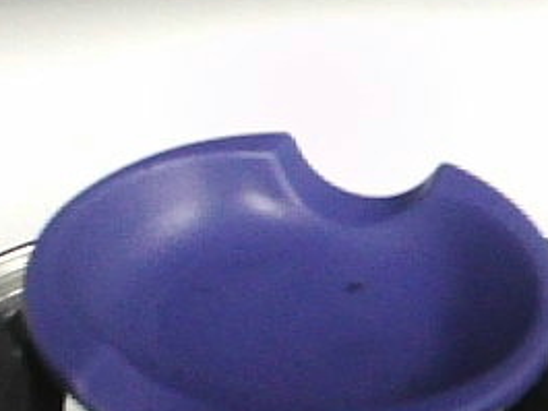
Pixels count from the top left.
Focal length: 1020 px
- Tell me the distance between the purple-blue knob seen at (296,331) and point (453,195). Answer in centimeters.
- ~2.7 cm.
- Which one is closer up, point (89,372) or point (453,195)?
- Point (89,372).
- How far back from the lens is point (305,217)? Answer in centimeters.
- ~13.2 cm.
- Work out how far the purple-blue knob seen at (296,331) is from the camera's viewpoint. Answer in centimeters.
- ~11.9 cm.
